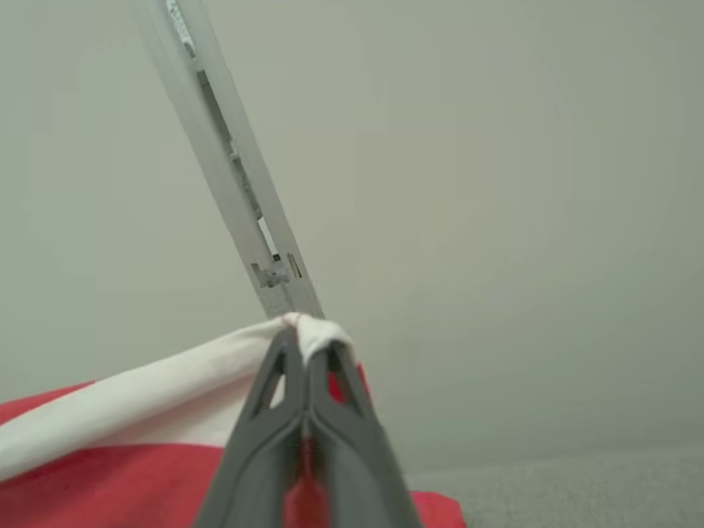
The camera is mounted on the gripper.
<question>How far apart, point to point, are the spot at (605,205) and the spot at (606,378), in mm? Digits only.</question>
<answer>169</answer>
<question>Measure the spot at (568,258) to the spot at (698,337), straight line. Answer in mm. Digits only.</question>
<answer>138</answer>
<question>So how far away from us is the spot at (605,205) in this picture, in mm? Digits only.</question>
<answer>457</answer>
<question>Camera-to-spot at (568,258) range, in mm? Digits only.</question>
<answer>474</answer>
<question>What's the z-distance of the spot at (404,375) from the camera, in mm? Digits only.</question>
<answer>544</answer>
